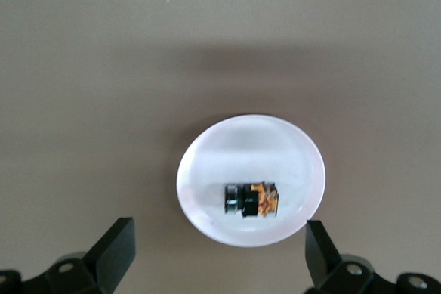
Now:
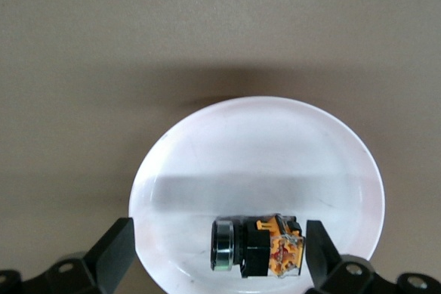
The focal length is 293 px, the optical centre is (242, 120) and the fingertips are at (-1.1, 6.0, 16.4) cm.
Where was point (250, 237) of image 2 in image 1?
[247, 195]
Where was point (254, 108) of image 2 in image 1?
[249, 120]
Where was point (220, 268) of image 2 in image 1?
[230, 212]
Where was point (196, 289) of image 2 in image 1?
[215, 228]
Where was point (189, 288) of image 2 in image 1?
[211, 226]
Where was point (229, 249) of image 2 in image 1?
[234, 201]
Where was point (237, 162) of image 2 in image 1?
[239, 151]
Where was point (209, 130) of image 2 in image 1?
[222, 132]
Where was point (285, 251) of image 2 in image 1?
[267, 202]
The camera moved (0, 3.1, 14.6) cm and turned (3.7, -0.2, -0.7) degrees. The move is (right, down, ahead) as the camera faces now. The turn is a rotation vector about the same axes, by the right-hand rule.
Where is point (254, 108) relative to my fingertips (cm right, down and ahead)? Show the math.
In image 1: (249, 120)
Lens distortion: small
With the camera's turn undone = (249, 120) rotated by (-3.7, 0.2, 0.7) degrees = (250, 139)
Disparity in y = 139 - 108 = 31 px
Pixels from centre = 139 - 120 = 19 px
Depth = (focal length * move down - pixels from centre * move ahead) / disparity = (293 * 3.1 - 19 * 14.6) / 31 = (908.3 - 277.4) / 31 = 630.9 / 31 = 20.4 cm
Right of the camera = (x - centre x) * depth / focal length = (254 - 242) * 20.4 / 293 = 0.8 cm
Down from the camera = (y - centre y) * depth / focal length = (108 - 120) * 20.4 / 293 = -0.8 cm
Offset = (right, down, depth) - fingertips = (0.8, -0.8, 20.4) - (-1.1, 6.0, 16.4) = (1.9, -6.8, 4.0) cm
Between the fingers? no
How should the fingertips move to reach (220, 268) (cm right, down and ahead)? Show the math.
In image 1: (230, 212)
Lens distortion: small
With the camera's turn undone = (230, 212) rotated by (-3.7, 0.2, 0.7) degrees = (229, 233)
Disparity in y = 233 - 268 = -35 px
Pixels from centre = 233 - 120 = 113 px
Depth = (focal length * move down - pixels from centre * move ahead) / disparity = (293 * 3.1 - 113 * 14.6) / (-35) = (908.3 - 1649.8) / (-35) = -741.5 / (-35) = 21.2 cm
Right of the camera = (x - centre x) * depth / focal length = (220 - 242) * 21.2 / 293 = -1.6 cm
Down from the camera = (y - centre y) * depth / focal length = (268 - 120) * 21.2 / 293 = 10.7 cm
Offset = (right, down, depth) - fingertips = (-1.6, 10.7, 21.2) - (-1.1, 6.0, 16.4) = (-0.5, 4.7, 4.8) cm
Between the fingers? no
